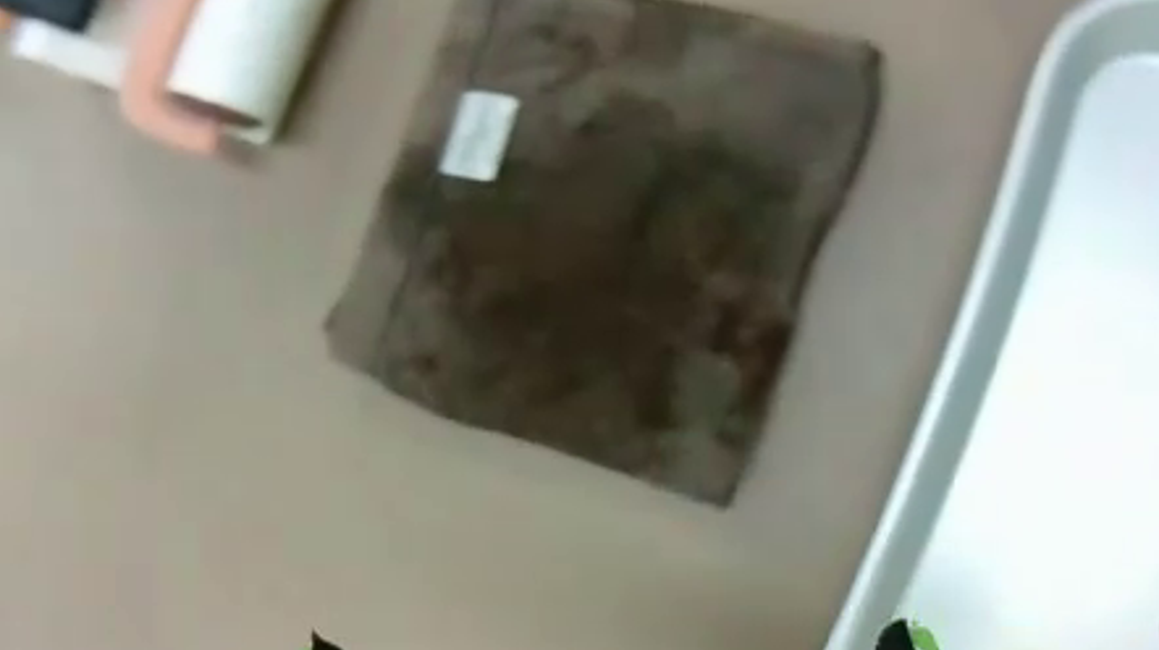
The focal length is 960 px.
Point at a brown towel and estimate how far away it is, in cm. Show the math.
Position in the image: (591, 302)
Edges: (521, 436), (682, 3)
Apparent span = √((682 - 521)² + (436 - 3)²) = 462 px
Physical span ≈ 16.3 cm
Depth = focal length × physical span / apparent span = 960 × 16.3 / 462 = 33.9 cm
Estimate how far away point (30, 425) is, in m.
0.428
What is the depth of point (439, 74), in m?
0.348
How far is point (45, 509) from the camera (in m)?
0.419
